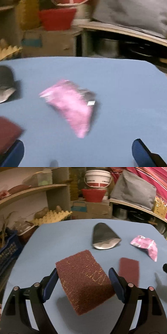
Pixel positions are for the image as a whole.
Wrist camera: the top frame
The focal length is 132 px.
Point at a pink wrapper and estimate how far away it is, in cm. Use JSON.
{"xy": [73, 106], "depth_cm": 18.6}
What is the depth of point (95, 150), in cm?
16.7
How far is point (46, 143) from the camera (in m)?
0.175
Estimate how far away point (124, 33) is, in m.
0.536
